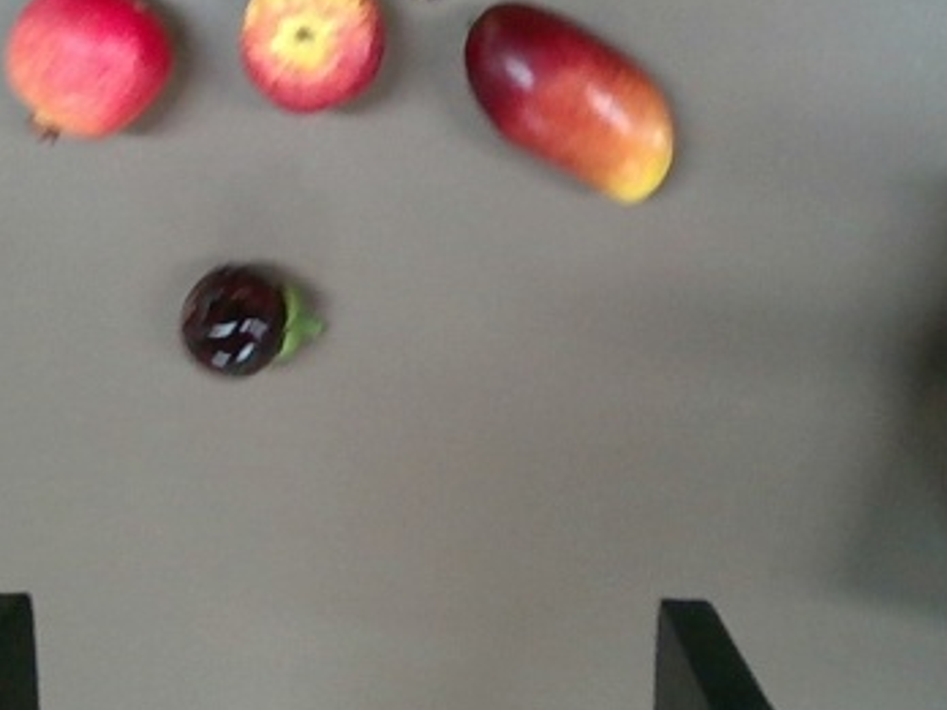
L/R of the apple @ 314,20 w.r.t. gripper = Left.
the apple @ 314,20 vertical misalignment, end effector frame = 5.7 inches up.
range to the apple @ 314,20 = 19.8 inches.
